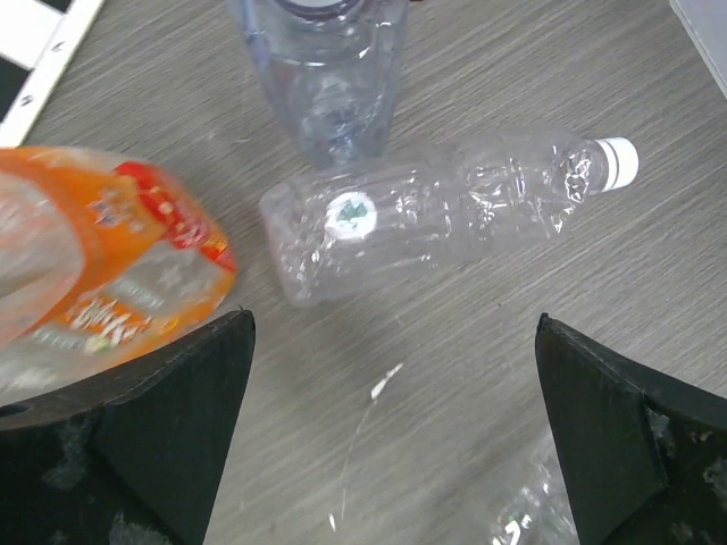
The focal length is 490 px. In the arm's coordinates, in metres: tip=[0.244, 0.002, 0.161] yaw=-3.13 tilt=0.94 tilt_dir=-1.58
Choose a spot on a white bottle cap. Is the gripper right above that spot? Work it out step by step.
White bottle cap: pixel (617, 147)
Where the gripper would land: (389, 316)
Offset right in the image ≈ 0.128 m
Offset up in the image ≈ 0.098 m
Image right, in the arm's axes = (cos(yaw), sin(yaw)) = (cos(-3.13), sin(-3.13)) = (-1.000, -0.012)
Image up, in the arm's axes = (-sin(yaw), cos(yaw)) = (0.012, -1.000)
Move = offset right · image right + offset up · image up = 0.128 · (-1.000, -0.012) + 0.098 · (0.012, -1.000) = (-0.127, -0.100) m
Goal = tip + move = (0.244, 0.002) + (-0.127, -0.100) = (0.117, -0.098) m
Length of the move = √((-0.127)² + (-0.100)²) = 0.162 m
Lined up (within 0.02 m)? 0.162 ≥ 0.02, so no
